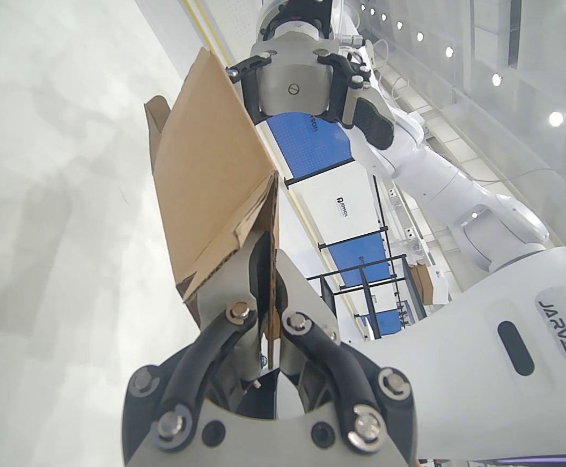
* **pixel <526, 32> depth estimate:** 3426 mm.
* **measured depth of pixel <457, 356>:** 357 mm.
* **pixel <375, 136> distance from lens:** 174 mm.
* **distance pixel <170, 74> to pixel <420, 39>:** 6951 mm.
